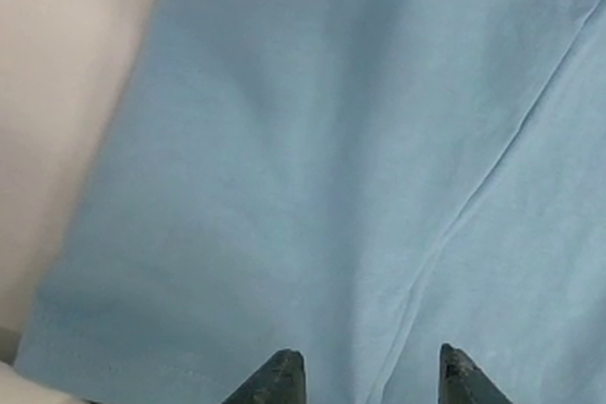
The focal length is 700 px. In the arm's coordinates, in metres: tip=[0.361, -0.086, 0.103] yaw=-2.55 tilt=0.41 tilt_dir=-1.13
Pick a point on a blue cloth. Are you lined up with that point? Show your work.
Blue cloth: pixel (521, 106)
Spot straight below the gripper: (354, 218)
Offset right in the picture ~ 0.051 m
Offset up in the picture ~ 0.035 m
Picture right, in the arm's axes = (cos(yaw), sin(yaw)) = (cos(-2.55), sin(-2.55)) = (-0.830, -0.558)
Picture up, in the arm's axes = (-sin(yaw), cos(yaw)) = (0.558, -0.830)
Move = offset right * picture right + offset up * picture up = 0.051 * (-0.830, -0.558) + 0.035 * (0.558, -0.830) = (-0.023, -0.058) m
New position = tip + move = (0.361, -0.086) + (-0.023, -0.058) = (0.338, -0.144) m
Length of the move = sqrt((-0.023)**2 + (-0.058)**2) = 0.062 m
Lined up (within 0.02 m)? 0.062 >= 0.02, so no
